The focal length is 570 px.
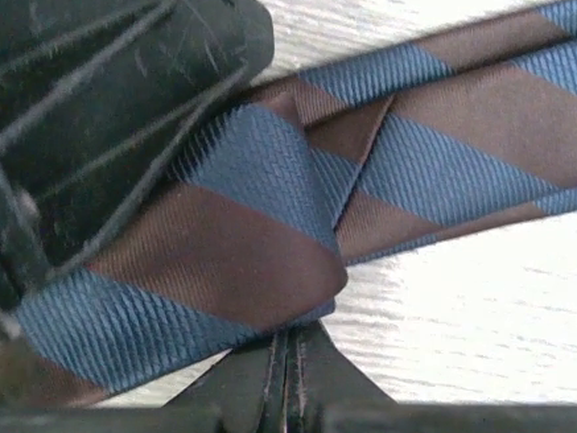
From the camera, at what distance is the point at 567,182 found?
0.459ft

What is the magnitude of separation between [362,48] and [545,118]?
0.154 ft

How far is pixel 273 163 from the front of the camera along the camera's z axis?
11.5 centimetres

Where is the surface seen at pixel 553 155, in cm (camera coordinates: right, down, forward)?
(6.4, -1.5, 13.7)

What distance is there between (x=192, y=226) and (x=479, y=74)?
7.8 cm

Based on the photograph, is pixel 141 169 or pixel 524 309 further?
pixel 524 309

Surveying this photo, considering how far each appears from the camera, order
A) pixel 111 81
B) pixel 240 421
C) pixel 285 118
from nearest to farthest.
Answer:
pixel 240 421
pixel 111 81
pixel 285 118

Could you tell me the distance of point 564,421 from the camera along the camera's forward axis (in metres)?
0.033

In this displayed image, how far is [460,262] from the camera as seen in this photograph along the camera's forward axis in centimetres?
15.3

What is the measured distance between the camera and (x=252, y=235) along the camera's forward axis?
11.1cm

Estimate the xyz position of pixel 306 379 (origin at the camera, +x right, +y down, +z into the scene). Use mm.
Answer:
(3, 26, 91)

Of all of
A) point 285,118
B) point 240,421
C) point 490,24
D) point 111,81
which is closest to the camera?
point 240,421

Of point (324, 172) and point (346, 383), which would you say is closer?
point (346, 383)

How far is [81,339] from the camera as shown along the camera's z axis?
102 millimetres

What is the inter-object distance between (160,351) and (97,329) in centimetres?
1.2

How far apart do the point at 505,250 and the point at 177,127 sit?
3.73 inches

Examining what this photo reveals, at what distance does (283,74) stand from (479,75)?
4.7cm

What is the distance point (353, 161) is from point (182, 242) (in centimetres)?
4.8

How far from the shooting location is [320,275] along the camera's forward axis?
11.5 centimetres

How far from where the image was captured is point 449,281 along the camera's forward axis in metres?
0.154

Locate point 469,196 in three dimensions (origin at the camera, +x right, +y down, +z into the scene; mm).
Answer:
(44, -5, 139)

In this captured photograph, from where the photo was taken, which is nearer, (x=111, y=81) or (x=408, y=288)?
(x=111, y=81)

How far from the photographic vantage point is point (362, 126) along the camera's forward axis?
13.6 centimetres
